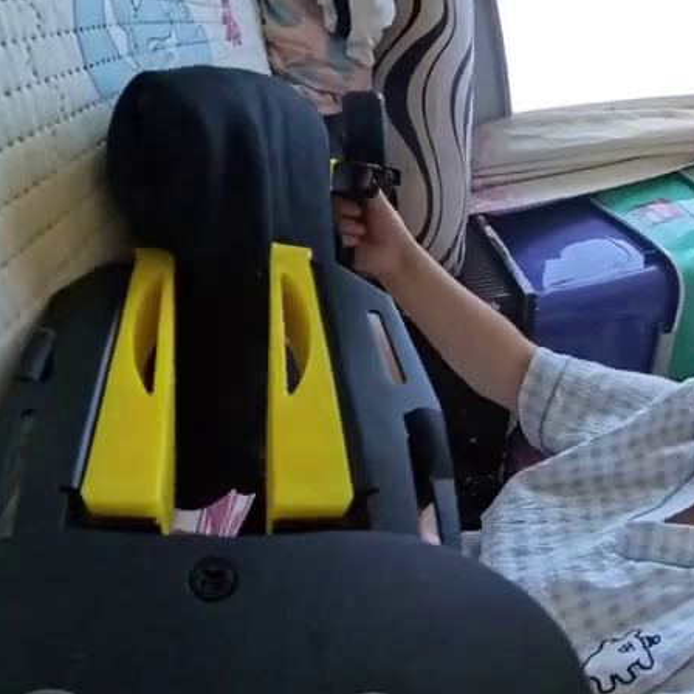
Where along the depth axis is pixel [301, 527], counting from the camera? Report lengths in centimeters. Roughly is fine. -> Roughly 7 centimeters from the viewpoint.
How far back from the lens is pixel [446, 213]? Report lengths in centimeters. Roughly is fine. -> Looks like 80 centimeters.
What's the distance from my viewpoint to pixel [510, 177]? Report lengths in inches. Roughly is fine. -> About 49 inches from the camera.
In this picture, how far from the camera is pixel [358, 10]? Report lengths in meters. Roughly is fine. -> That's 0.52 meters.
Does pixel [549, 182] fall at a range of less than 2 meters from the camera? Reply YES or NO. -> YES
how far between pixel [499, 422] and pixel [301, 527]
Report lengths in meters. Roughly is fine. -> About 1.07 meters apart.
